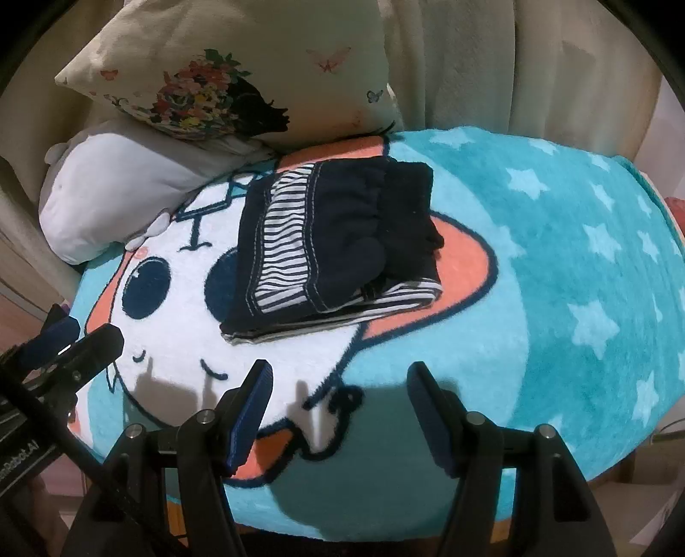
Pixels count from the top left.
In terms of distance to the camera, between point (476, 399) and point (507, 202) the larger belongs to point (507, 202).
Seen from the camera, point (407, 179) lies at a depth of 175 mm.
Checking point (358, 450) against point (325, 314), the farther from the camera turns out to be point (325, 314).
Looking through the camera, point (380, 125) is about 276 mm away.
